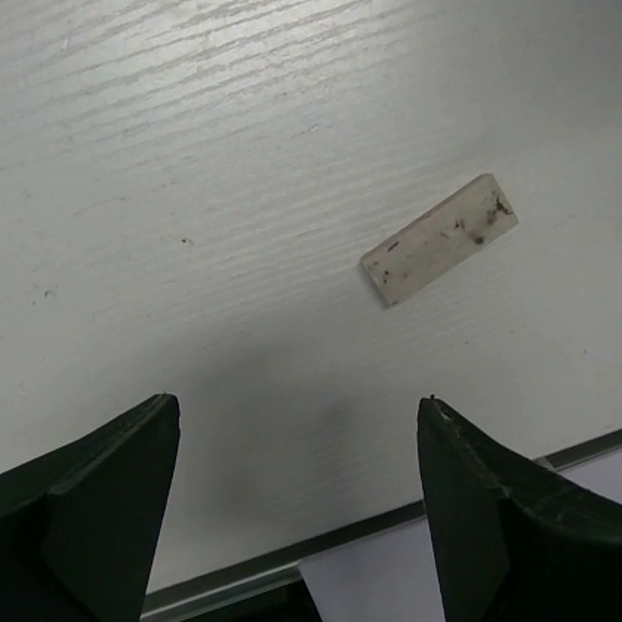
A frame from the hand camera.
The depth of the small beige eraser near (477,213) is 20.2 centimetres.
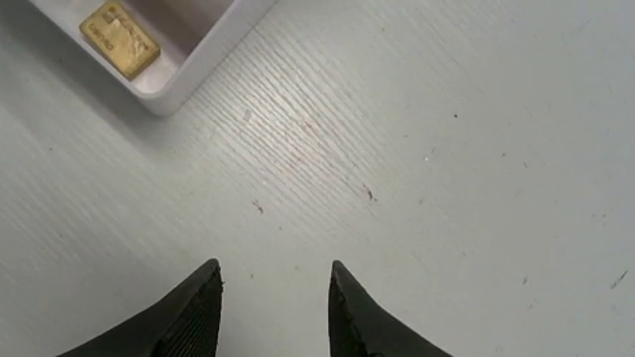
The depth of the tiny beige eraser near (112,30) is 25.0 centimetres.
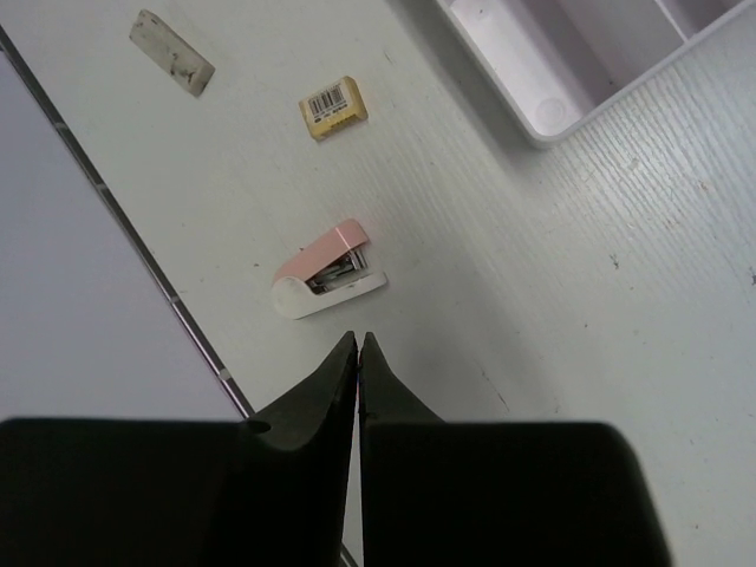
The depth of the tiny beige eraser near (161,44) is 27.7 centimetres.
